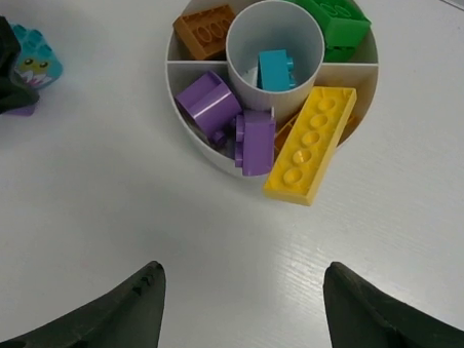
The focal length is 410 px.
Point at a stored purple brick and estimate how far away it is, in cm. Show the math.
Location: (208, 102)
Opposite edges: (193, 83), (227, 123)
Apparent size = sqrt((227 - 193)**2 + (123 - 83)**2) = 52 px
Physical size ~ 3.7 cm
Distance = focal length * physical size / apparent size = 410 * 3.7 / 52 = 29.2 cm
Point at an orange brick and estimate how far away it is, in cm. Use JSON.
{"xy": [201, 30], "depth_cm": 28.4}
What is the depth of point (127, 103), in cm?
36.9
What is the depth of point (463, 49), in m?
0.376
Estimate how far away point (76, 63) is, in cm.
37.2
